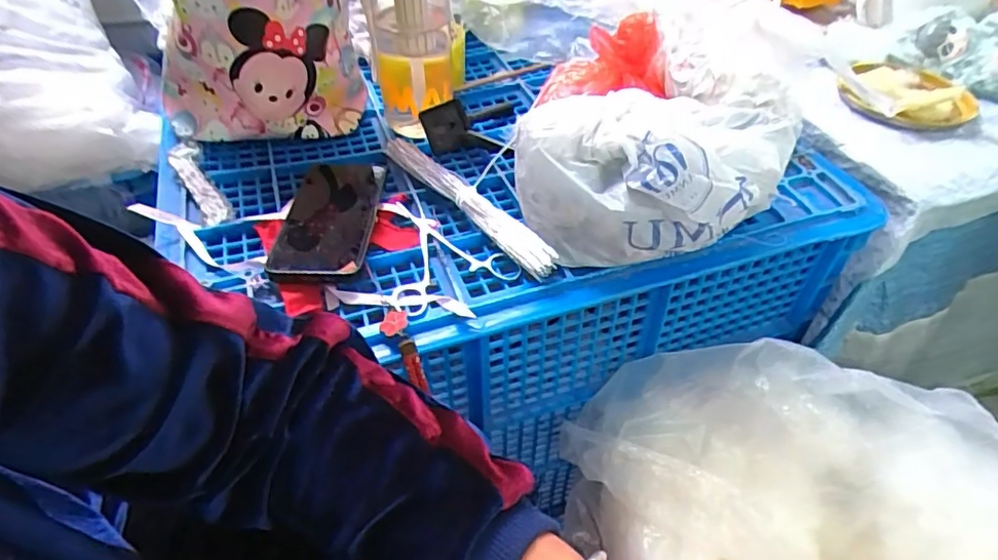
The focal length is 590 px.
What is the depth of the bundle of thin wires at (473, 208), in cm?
56.4
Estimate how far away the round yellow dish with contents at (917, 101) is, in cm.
69.5
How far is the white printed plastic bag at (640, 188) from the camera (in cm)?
50.7
